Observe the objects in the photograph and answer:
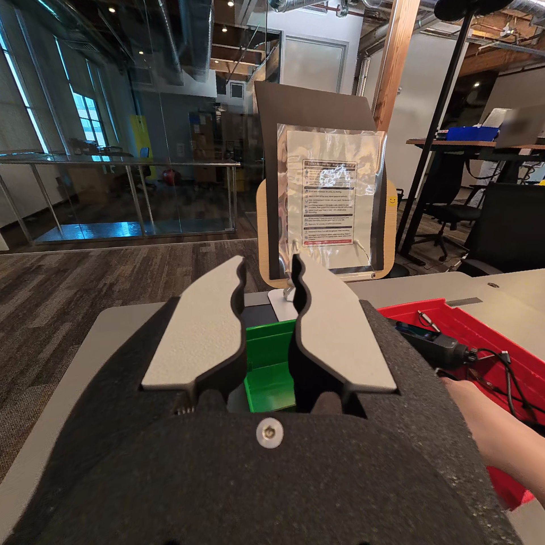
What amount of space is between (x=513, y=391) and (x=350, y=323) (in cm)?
56.5

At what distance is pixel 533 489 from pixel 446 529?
0.963ft

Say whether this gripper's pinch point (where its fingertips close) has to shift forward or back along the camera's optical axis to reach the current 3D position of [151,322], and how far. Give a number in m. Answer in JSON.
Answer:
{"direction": "back", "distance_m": 0.063}

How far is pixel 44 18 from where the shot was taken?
142.76 inches

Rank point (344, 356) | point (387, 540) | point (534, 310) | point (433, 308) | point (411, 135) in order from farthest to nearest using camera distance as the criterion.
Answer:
point (411, 135)
point (534, 310)
point (433, 308)
point (344, 356)
point (387, 540)

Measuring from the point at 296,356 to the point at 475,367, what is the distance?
53.4 centimetres

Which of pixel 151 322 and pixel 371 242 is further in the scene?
pixel 371 242

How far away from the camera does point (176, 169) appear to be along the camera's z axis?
383.6cm

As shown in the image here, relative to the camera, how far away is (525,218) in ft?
4.07

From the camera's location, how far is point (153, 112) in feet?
14.44

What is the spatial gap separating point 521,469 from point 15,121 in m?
5.59

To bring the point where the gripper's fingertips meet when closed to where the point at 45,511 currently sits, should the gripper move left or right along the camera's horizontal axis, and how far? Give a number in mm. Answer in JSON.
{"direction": "left", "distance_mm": 40}

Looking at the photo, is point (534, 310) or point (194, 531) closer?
point (194, 531)

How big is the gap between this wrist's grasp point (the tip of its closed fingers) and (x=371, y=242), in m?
0.47

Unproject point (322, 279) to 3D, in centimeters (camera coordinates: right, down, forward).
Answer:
(2.3, 0.3, 10.5)

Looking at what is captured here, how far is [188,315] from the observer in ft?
0.28

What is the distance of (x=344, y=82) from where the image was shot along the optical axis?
3.52 meters

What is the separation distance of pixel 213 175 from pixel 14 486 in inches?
194.31

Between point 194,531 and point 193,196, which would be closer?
point 194,531

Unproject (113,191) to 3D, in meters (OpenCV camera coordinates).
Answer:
(-3.169, -1.620, 4.554)

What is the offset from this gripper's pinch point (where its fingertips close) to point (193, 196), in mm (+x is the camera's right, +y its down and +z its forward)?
(-1679, -1611, 4697)

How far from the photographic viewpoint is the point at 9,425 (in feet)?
3.26

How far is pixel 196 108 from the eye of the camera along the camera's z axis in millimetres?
4427

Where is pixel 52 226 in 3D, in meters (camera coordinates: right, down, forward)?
(-3.000, -0.622, 3.121)

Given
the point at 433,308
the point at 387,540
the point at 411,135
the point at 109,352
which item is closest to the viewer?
the point at 387,540

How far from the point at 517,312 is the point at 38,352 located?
7.263 ft

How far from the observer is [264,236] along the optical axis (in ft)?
1.56
